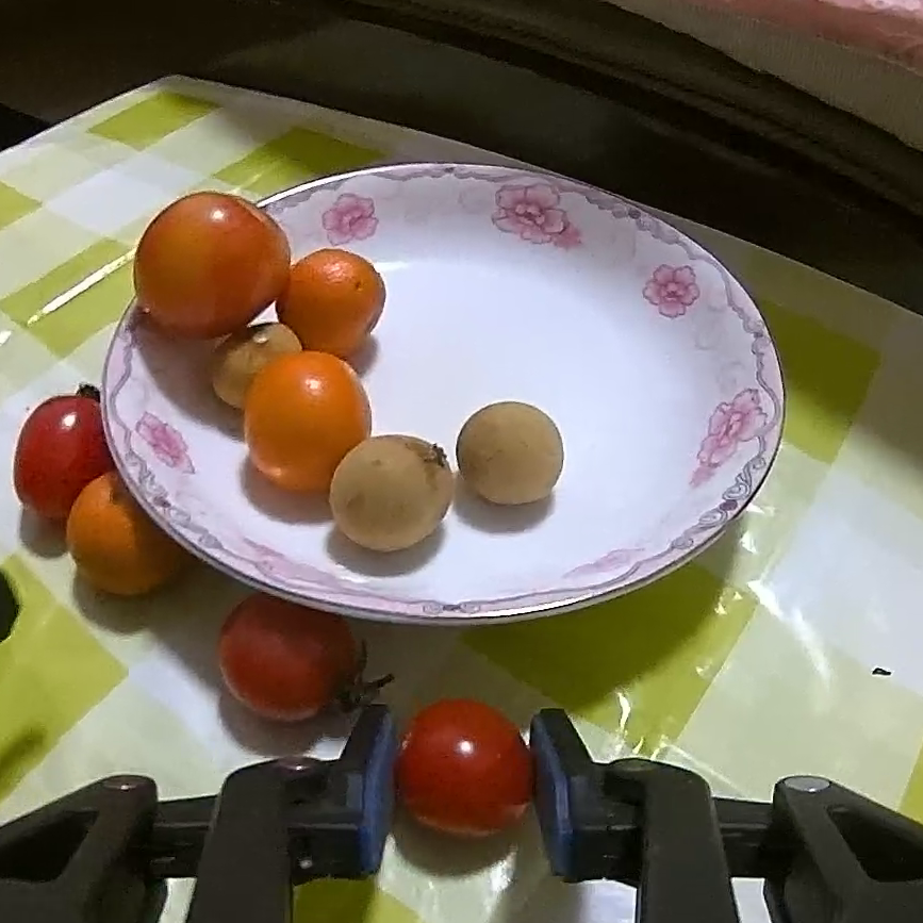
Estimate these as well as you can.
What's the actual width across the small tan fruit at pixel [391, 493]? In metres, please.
0.029 metres
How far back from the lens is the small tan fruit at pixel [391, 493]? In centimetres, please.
17.9 centimetres
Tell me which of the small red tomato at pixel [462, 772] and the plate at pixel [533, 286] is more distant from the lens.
the plate
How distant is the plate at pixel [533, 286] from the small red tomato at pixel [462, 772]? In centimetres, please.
17.9 centimetres
